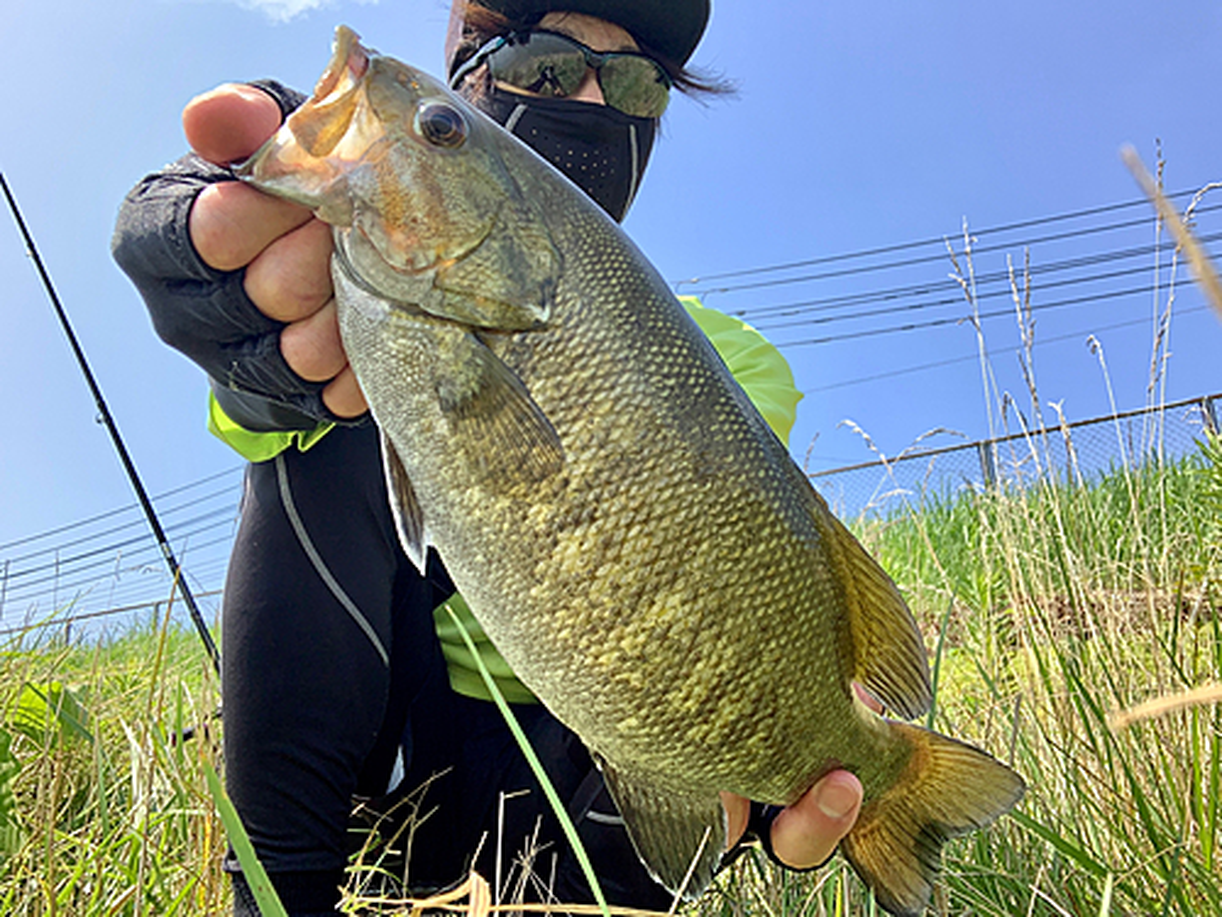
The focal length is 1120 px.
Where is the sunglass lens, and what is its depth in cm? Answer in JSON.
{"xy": [541, 67], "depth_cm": 74.8}
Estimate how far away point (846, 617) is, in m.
0.515
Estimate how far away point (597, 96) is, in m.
0.765
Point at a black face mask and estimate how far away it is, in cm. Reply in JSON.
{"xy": [580, 143], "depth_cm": 75.2}
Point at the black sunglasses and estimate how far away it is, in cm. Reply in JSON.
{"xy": [570, 69], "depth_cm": 75.0}
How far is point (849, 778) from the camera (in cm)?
51.0
